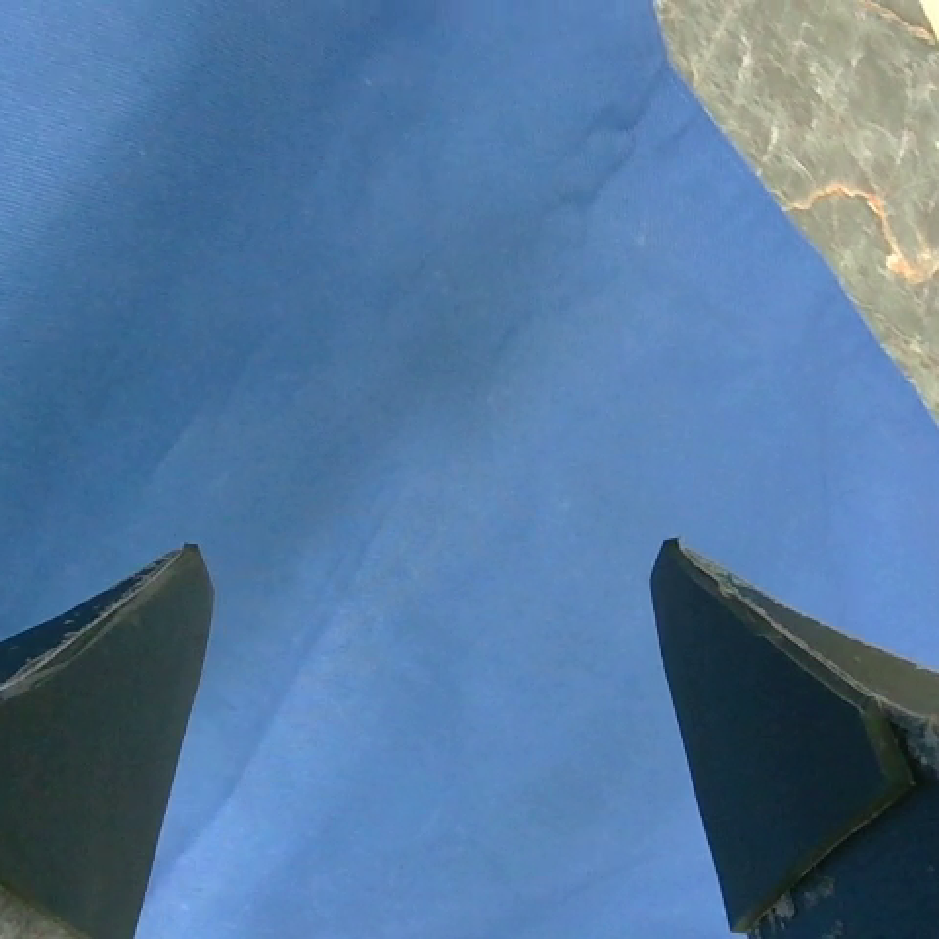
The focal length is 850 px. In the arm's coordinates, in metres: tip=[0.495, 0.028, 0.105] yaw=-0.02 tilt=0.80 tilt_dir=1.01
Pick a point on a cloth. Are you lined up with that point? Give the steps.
Cloth: at (329, 288)
Spot straight below the gripper: (272, 469)
Offset right in the image ~ 0.017 m
Offset up in the image ~ 0.047 m
Image right, in the arm's axes = (cos(yaw), sin(yaw)) = (cos(-0.02), sin(-0.02)) = (1.000, -0.020)
Image up, in the arm's axes = (-sin(yaw), cos(yaw)) = (0.020, 1.000)
Move = offset right * image right + offset up * image up = 0.017 * (1.000, -0.020) + 0.047 * (0.020, 1.000) = (0.018, 0.047) m
New position = tip + move = (0.495, 0.028) + (0.018, 0.047) = (0.513, 0.075) m
Length of the move = sqrt(0.018**2 + 0.047**2) = 0.050 m
Lined up (within 0.02 m)? 0.050 >= 0.02, so no
